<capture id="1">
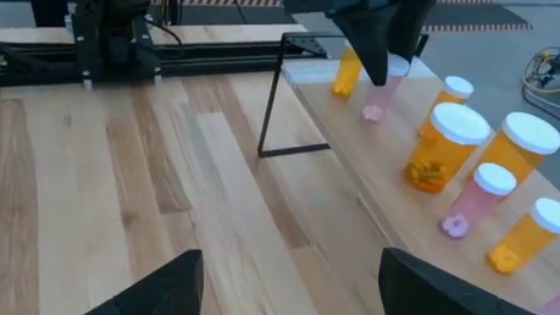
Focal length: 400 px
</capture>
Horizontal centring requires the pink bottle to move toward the left.
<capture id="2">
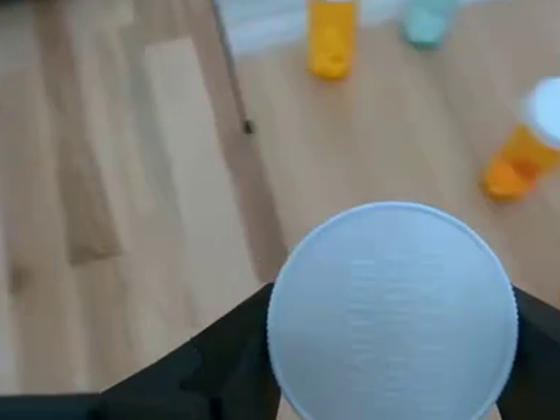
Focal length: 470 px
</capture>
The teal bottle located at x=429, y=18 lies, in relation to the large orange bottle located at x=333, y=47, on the right side of it in the image.
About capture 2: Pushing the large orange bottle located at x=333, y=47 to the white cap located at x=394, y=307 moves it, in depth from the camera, closer
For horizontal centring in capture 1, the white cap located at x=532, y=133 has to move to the left.
